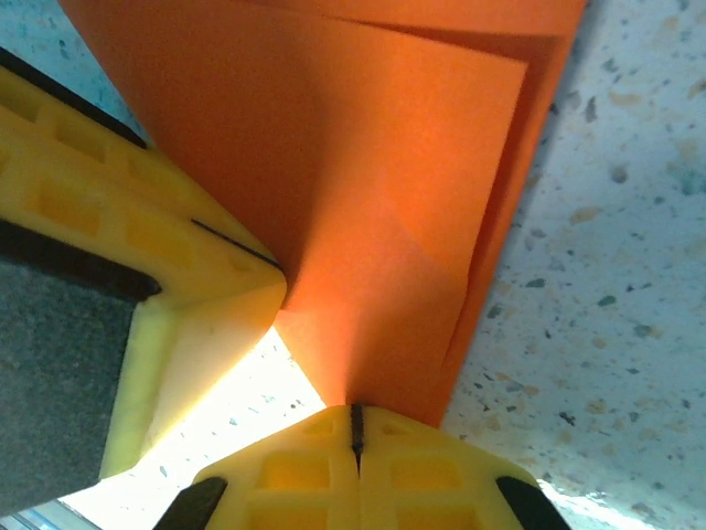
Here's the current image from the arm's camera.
**Depth reading at pixel 544,400? In millimeters, please. No need to be exact. Digits only.**
73

**Between pixel 156,269 and pixel 544,400, what's the distance? In millimeters, please. No need to be exact. Digits only.**
64

**I'd like to know the distance between pixel 40,462 and pixel 309,154. In millimeters, please. No need to be exact. Digits only.**
58

**Camera-wise, pixel 562,460 or pixel 40,462, which is closer?**
pixel 40,462

